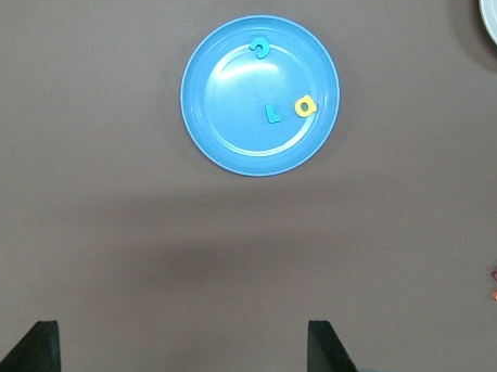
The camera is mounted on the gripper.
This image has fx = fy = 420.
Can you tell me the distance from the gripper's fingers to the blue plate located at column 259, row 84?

418 millimeters

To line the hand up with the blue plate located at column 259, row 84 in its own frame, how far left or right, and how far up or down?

right: 71 millimeters / up: 140 millimeters

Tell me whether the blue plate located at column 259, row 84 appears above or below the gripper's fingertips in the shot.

above

